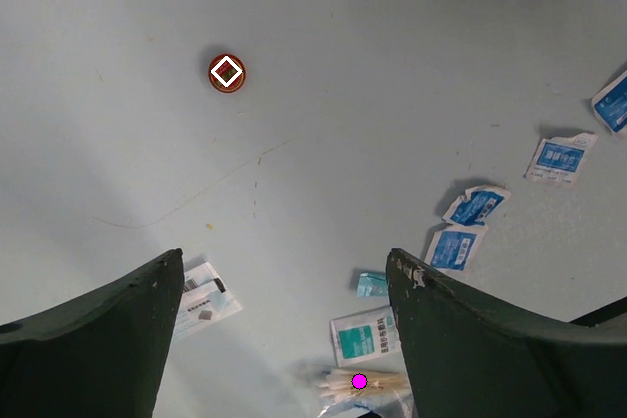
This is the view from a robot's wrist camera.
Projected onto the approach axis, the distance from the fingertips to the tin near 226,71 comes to 16 centimetres.
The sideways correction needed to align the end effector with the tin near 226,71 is 4 centimetres to the left.
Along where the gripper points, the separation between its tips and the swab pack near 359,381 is 3 centimetres.
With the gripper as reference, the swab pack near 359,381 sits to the right.
